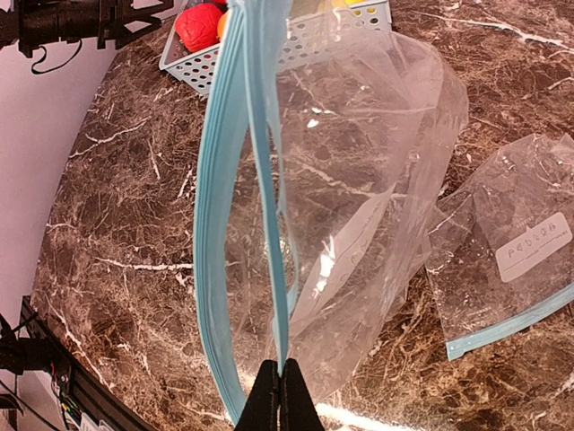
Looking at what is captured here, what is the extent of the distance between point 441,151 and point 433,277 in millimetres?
114

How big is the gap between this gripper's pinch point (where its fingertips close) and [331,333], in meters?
0.16

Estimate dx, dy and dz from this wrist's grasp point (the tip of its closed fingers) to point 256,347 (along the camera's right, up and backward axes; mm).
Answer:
(-21, -76, -186)

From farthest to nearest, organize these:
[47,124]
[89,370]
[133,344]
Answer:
1. [47,124]
2. [89,370]
3. [133,344]

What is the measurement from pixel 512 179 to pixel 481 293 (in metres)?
0.10

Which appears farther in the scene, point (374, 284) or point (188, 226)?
point (188, 226)

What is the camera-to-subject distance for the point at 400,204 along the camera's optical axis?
0.25m

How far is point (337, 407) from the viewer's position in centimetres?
23.3

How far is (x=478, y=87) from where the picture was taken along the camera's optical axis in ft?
0.82

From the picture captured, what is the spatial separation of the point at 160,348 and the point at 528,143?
1.490 feet

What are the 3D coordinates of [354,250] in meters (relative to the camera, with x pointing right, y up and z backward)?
(0.065, -0.029, -0.254)

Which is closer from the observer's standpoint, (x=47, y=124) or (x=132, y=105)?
(x=132, y=105)

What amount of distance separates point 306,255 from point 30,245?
2.175 ft

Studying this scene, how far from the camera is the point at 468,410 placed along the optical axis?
7.29 inches

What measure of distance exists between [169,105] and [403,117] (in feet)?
1.16

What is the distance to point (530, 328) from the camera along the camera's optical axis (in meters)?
0.18

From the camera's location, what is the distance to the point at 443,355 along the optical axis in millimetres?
210

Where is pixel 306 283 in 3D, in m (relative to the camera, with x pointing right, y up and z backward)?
(0.024, -0.057, -0.258)

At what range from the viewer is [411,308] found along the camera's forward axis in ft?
0.77

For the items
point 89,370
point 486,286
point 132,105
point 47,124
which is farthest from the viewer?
point 47,124

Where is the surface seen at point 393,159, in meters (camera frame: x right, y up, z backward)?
(0.104, 0.052, -0.264)

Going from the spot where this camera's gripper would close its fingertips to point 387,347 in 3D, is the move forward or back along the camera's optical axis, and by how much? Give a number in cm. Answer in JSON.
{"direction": "forward", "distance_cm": 13.8}

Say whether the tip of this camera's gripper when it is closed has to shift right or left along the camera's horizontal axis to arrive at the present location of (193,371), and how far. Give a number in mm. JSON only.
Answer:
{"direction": "left", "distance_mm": 95}

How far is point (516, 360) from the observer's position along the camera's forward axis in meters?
0.18

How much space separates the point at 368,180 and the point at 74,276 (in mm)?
489

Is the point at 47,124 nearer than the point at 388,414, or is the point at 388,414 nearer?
the point at 388,414

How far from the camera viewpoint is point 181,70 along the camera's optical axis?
348mm
